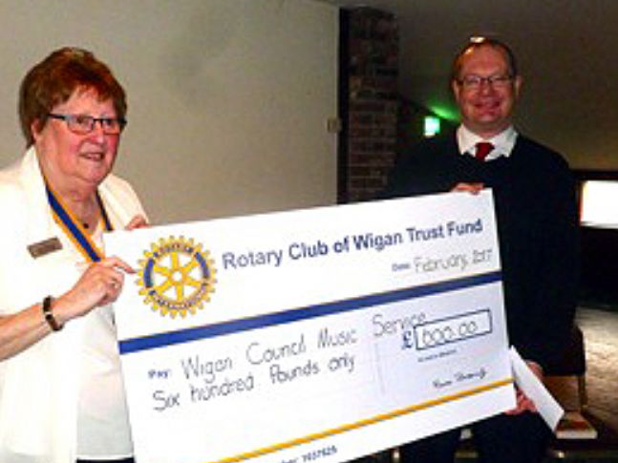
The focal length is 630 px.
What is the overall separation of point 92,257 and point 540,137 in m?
7.59

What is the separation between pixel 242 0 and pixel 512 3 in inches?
78.5

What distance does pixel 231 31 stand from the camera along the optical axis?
4.13 m

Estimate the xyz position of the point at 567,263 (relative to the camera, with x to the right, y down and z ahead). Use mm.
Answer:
(727, 91, 1751)

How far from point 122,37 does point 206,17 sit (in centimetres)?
63

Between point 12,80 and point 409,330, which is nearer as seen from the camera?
point 409,330

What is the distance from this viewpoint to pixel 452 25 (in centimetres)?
548

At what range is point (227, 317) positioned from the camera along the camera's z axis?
4.73 feet

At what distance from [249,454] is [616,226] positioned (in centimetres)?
786

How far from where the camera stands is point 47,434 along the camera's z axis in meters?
1.32

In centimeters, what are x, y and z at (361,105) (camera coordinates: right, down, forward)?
(42, -100, 499)

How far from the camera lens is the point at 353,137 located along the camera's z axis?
197 inches

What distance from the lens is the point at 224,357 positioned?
143 centimetres

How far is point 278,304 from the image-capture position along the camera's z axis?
1.51 m

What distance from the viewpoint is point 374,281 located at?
1633 mm

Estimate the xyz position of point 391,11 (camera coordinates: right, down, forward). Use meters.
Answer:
(0.66, -1.76, 5.08)

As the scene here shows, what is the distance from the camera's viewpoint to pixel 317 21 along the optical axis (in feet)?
15.4

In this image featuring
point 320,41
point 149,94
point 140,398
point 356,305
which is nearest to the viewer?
point 140,398

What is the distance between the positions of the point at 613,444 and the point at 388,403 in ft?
4.14

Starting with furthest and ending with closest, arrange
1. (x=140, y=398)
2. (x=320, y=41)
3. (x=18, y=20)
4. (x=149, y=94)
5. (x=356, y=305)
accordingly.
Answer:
(x=320, y=41) → (x=149, y=94) → (x=18, y=20) → (x=356, y=305) → (x=140, y=398)

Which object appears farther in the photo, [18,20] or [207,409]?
[18,20]

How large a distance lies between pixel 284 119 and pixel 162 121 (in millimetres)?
1035

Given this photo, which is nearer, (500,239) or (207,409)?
(207,409)
